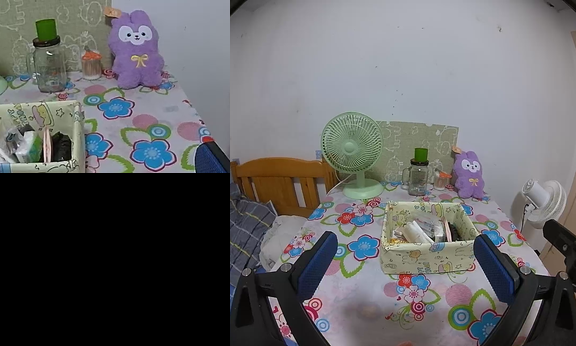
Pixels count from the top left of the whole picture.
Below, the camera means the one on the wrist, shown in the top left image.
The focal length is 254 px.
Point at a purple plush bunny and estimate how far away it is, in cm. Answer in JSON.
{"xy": [136, 50], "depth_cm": 64.9}
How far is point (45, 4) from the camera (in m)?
0.729
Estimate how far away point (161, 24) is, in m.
0.748
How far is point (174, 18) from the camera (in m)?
0.739
